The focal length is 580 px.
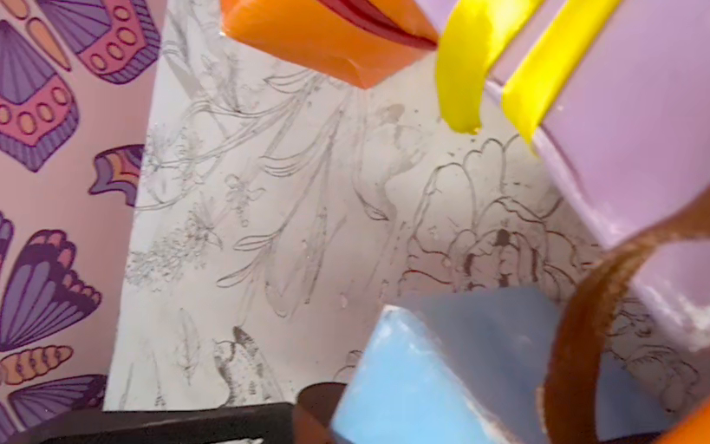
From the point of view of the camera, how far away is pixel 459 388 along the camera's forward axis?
136 millimetres

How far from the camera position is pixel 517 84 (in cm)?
13.6

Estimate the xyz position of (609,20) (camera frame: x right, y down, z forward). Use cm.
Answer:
(5.4, -3.9, 12.0)

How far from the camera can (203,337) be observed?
40.6 centimetres

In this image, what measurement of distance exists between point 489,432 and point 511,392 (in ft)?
0.04

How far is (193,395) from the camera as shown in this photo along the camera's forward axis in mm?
409

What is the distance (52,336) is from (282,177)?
1.126 feet

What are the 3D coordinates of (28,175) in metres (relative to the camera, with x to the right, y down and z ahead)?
(-0.262, -0.030, 0.545)

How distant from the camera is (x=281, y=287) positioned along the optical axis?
341 mm

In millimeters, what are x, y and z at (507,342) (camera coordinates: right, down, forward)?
(43, 31, 155)

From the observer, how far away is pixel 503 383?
0.14m

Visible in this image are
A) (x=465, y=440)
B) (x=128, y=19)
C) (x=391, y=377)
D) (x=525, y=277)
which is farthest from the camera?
(x=128, y=19)

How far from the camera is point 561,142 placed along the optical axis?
0.13m

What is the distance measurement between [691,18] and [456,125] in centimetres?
7.6

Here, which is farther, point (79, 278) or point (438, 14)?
point (79, 278)

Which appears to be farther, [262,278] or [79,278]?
[79,278]

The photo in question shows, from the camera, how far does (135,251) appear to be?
0.50 metres

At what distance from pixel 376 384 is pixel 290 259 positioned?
18.6cm

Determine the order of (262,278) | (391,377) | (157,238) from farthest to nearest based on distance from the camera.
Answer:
1. (157,238)
2. (262,278)
3. (391,377)

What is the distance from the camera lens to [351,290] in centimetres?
29.4

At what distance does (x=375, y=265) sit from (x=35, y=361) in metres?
0.42

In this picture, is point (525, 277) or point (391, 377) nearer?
point (391, 377)

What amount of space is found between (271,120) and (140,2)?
27.2 centimetres
